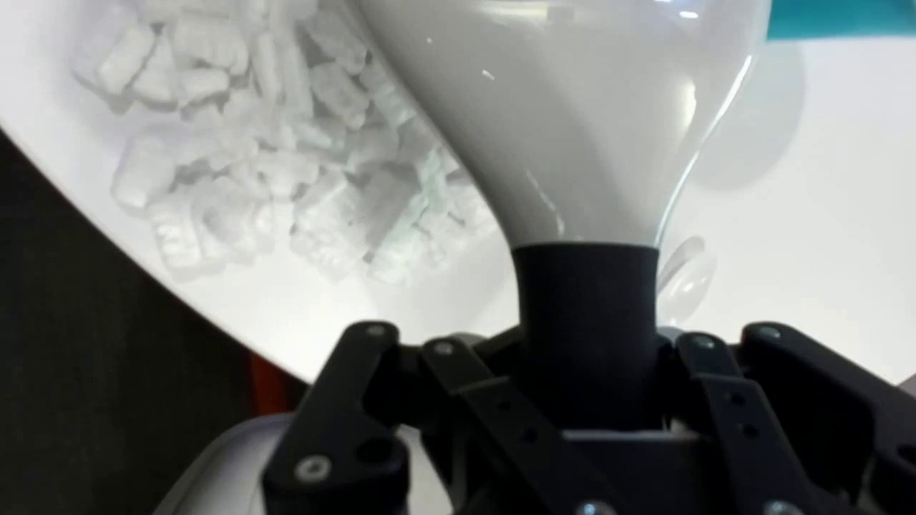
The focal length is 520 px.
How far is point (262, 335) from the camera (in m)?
0.260
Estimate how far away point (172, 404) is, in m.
1.017
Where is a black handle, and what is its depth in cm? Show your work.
Pixel: (586, 322)
Opposite edges: (526, 338), (658, 335)
Span in the image = sqrt((658 - 526)^2 + (338 - 335)^2) = 132 px
Actual span: about 3.3 cm
Distance from the camera = focal length * actual span / span in the image = 520 * 3.3 / 132 = 13.0 cm
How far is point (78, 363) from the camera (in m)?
0.935
